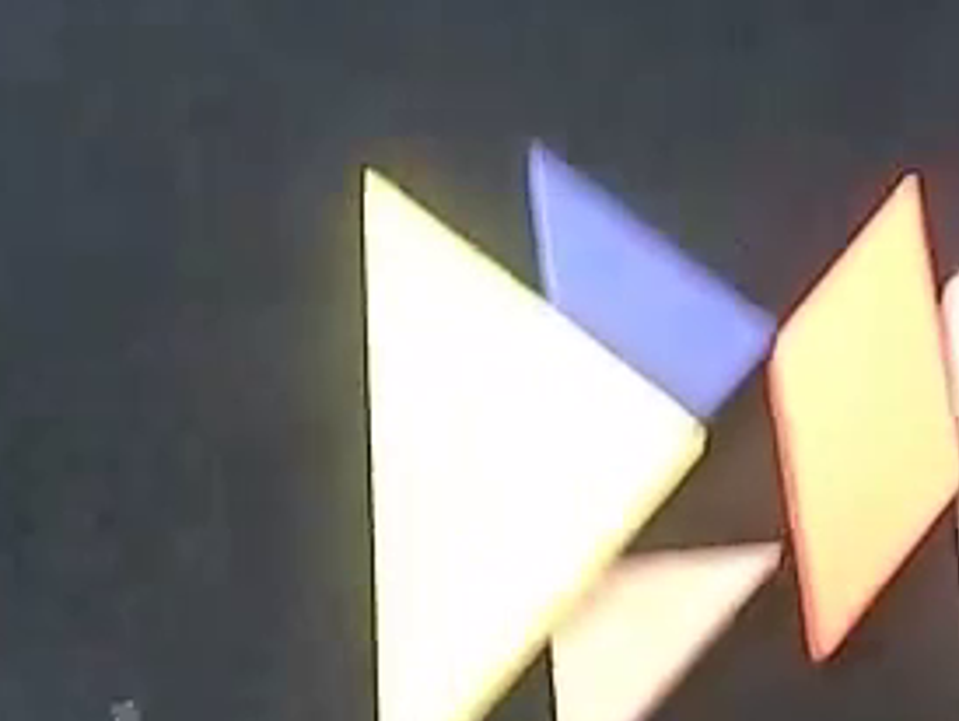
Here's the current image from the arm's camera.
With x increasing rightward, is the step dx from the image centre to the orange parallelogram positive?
Yes.
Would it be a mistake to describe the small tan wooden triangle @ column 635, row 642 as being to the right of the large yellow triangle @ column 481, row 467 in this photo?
No.
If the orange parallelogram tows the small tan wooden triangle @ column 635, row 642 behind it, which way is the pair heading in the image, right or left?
Right.
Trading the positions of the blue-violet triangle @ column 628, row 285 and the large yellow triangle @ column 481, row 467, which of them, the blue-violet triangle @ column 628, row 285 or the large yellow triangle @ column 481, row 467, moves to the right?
The large yellow triangle.
